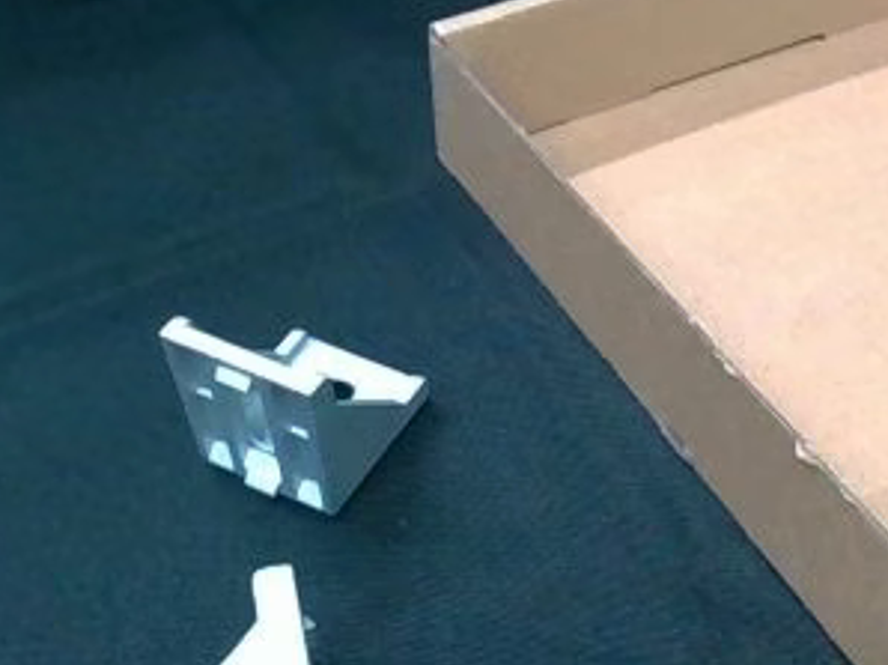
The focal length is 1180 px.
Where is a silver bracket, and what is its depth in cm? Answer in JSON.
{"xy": [302, 415], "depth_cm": 22.2}
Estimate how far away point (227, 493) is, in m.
0.250
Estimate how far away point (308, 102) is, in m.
0.336
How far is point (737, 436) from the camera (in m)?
0.233
